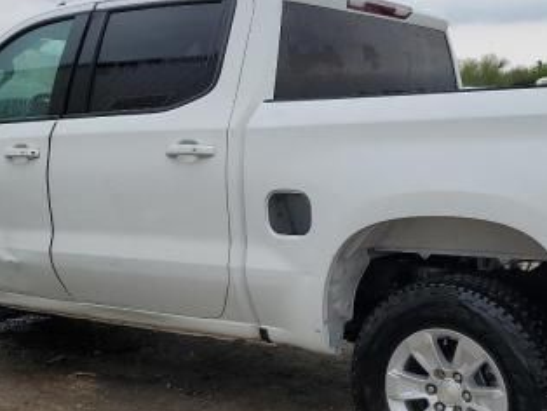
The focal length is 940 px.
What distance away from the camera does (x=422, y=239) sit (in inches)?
146

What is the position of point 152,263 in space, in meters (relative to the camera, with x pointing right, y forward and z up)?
(-0.54, 4.30, -0.27)

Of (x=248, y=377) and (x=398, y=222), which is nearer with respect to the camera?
(x=398, y=222)

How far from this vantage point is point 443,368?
349 cm

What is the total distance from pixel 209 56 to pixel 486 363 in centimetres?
183

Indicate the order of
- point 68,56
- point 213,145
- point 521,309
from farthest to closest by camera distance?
1. point 68,56
2. point 213,145
3. point 521,309

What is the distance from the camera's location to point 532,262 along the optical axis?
357 cm

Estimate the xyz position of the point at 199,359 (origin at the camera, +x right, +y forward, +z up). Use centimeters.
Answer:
(-44, 566, -93)

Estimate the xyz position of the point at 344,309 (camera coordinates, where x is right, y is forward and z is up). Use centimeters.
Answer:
(30, 391, -43)

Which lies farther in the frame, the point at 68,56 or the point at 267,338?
the point at 68,56

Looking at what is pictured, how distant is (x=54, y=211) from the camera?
15.5 ft

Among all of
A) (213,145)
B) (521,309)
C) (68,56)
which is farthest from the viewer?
(68,56)

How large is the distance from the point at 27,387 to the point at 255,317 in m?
1.75

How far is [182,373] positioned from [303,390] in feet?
2.53

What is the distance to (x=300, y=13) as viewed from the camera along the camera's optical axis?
424 centimetres

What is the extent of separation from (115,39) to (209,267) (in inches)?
50.5

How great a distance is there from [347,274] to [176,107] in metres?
1.09

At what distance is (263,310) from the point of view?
401cm

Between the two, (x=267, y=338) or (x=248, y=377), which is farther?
(x=248, y=377)

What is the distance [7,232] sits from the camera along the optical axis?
5000mm

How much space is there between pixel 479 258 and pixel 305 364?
208 cm

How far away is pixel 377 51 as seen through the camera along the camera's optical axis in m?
4.69

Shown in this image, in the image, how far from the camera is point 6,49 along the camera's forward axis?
17.1 ft
